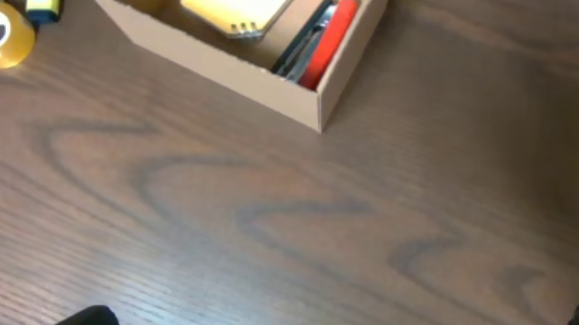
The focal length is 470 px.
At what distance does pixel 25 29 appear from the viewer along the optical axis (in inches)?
17.13

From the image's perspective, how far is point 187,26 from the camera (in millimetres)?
440

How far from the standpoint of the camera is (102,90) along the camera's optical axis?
17.03 inches

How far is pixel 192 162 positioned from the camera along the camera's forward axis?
414mm

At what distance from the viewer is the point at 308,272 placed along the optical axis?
388 mm

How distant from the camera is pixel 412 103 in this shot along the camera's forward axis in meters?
0.41

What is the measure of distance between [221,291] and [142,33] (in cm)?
22.0

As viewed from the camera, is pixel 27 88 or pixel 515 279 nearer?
pixel 515 279

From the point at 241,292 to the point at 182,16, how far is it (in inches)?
10.05

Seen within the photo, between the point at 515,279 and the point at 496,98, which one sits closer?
the point at 515,279

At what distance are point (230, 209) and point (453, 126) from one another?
0.21m

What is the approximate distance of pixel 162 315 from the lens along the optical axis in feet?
1.28

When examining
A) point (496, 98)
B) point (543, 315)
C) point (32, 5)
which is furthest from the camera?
point (32, 5)

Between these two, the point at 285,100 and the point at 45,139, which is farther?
the point at 45,139

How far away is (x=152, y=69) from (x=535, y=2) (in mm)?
362

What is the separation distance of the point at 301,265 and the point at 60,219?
20.8 cm

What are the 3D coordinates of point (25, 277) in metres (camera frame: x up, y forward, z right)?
(-0.095, 0.404, -0.217)

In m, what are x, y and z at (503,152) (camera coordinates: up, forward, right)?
(0.009, 0.395, 0.190)

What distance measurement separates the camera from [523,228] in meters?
0.38

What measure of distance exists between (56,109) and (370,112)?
278 mm

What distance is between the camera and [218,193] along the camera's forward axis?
40.6 cm

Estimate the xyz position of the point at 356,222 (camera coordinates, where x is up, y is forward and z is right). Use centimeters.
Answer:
(-5.1, 39.3, 5.8)

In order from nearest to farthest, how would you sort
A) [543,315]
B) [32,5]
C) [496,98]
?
[543,315], [496,98], [32,5]
